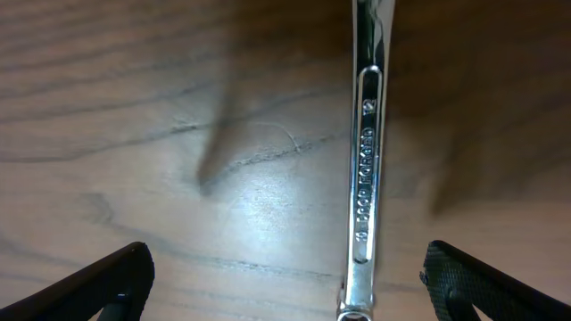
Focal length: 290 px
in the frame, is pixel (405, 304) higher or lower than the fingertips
Pixel (405, 304) is lower in the frame.
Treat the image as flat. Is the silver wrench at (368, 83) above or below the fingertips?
In the image, the silver wrench at (368, 83) is above the fingertips.
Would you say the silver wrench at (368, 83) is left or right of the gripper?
To reach the silver wrench at (368, 83), the hand has to go right.
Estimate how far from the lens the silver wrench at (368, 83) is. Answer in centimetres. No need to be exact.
The range from the camera to the silver wrench at (368, 83) is 8cm.
